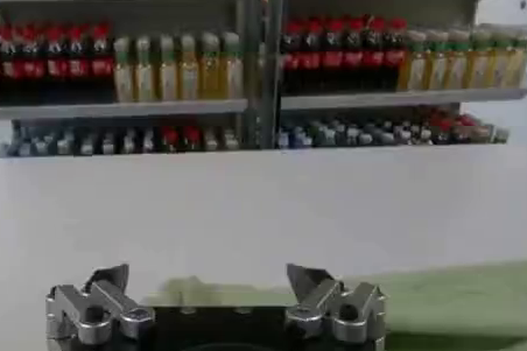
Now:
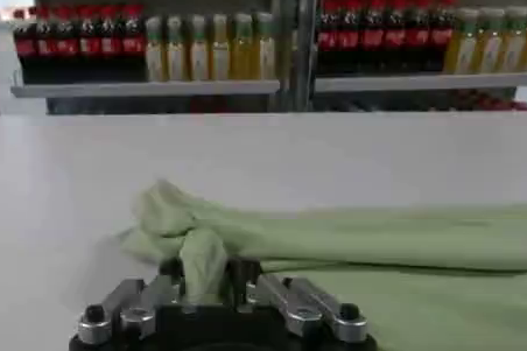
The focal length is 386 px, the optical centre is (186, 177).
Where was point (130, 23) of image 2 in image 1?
[97, 45]
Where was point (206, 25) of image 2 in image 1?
[174, 46]
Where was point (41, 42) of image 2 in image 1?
[7, 64]
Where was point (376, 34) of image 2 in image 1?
[335, 55]
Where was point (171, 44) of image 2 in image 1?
[141, 66]
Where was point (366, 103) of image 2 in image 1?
[330, 119]
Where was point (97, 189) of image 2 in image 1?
[88, 249]
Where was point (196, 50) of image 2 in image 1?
[165, 71]
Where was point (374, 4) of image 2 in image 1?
[333, 26]
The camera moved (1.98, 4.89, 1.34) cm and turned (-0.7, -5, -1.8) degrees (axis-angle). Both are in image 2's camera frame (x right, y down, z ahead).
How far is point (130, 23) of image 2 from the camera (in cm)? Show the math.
In image 1: (97, 45)
Lens distortion: small
Without the rotation = (97, 45) rotated by (0.7, 5, 1.8) degrees = (136, 40)
Disparity in y = 40 − 23 = 17 px
Pixels from centre = 40 − 177 = -137 px
Depth = (focal length × move down − pixels from centre × move ahead) / disparity = (386 × 4.89 − (-137) × 1.34) / 17 = (1887.54 − (-183.58)) / 17 = 2071.12 / 17 = 121.8 cm
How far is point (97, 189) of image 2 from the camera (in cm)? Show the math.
In image 1: (88, 249)
Lens distortion: small
Without the rotation = (88, 249) rotated by (0.7, 5, 1.8) degrees = (121, 240)
Disparity in y = 240 − 189 = 51 px
Pixels from centre = 240 − 177 = 63 px
Depth = (focal length × move down − pixels from centre × move ahead) / disparity = (386 × 4.89 − 63 × 1.34) / 51 = (1887.54 − 84.42) / 51 = 1803.12 / 51 = 35.4 cm
